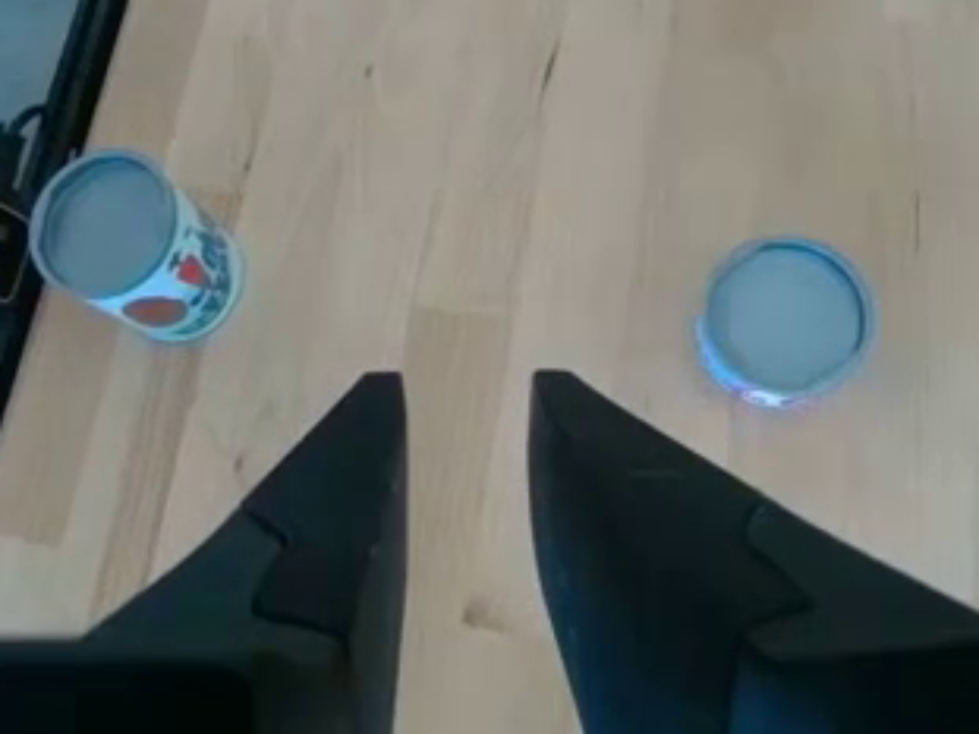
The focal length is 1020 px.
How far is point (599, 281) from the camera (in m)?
0.452
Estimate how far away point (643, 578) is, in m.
0.076
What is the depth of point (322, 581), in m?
0.062
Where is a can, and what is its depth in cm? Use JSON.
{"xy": [785, 316], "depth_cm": 40.5}
